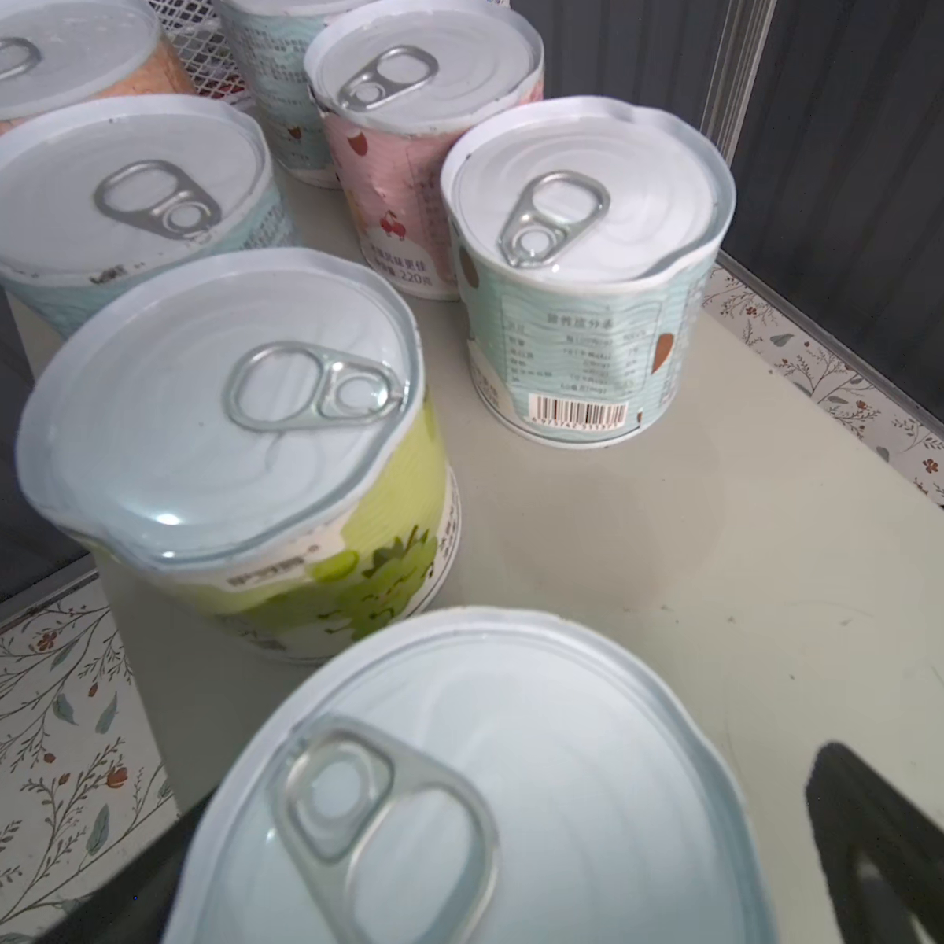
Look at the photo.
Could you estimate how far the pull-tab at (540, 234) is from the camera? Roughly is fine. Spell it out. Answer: Thirteen centimetres
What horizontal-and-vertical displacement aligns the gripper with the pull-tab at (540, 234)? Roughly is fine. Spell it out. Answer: Left by zero centimetres, up by eight centimetres
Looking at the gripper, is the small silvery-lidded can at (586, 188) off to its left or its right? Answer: Right
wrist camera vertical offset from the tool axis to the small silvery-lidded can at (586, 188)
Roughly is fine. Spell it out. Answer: Up by nine centimetres
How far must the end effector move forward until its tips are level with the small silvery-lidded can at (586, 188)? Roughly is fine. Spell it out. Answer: Nine centimetres
